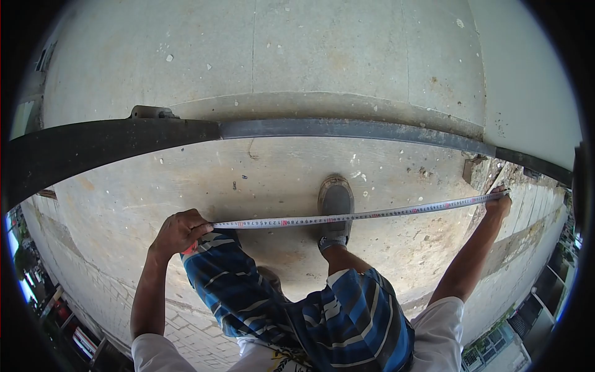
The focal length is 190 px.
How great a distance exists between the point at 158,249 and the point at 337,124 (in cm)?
44.0

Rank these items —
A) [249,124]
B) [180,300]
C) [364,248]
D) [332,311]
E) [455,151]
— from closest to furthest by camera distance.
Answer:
[332,311] < [249,124] < [455,151] < [364,248] < [180,300]

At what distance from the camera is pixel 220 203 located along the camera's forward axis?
538mm

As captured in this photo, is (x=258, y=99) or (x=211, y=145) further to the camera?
(x=211, y=145)

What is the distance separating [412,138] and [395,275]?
0.647 m

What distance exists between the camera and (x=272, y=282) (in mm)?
654

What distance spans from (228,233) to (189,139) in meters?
0.333

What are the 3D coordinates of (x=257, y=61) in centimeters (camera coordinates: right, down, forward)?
(-9.3, -30.1, 36.7)

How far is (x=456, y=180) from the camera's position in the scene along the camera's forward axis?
49.8 cm

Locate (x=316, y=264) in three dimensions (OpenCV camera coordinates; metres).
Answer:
(0.074, 0.274, 0.664)

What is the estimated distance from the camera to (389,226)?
57.8 centimetres

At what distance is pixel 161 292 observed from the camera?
0.289m

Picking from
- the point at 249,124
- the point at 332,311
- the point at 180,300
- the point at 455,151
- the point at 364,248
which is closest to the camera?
the point at 332,311

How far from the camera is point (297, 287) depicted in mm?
725

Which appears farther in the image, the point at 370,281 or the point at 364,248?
the point at 364,248

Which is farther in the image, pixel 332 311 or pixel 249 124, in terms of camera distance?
pixel 249 124

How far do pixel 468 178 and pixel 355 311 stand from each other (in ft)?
1.997

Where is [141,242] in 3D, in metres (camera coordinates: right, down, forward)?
(-0.722, 0.246, 0.639)

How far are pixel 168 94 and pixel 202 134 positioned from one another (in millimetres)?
275

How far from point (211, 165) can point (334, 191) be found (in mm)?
336

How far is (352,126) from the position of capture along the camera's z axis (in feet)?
1.151

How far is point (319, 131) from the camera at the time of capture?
0.356 m

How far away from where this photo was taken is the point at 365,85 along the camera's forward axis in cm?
38.8
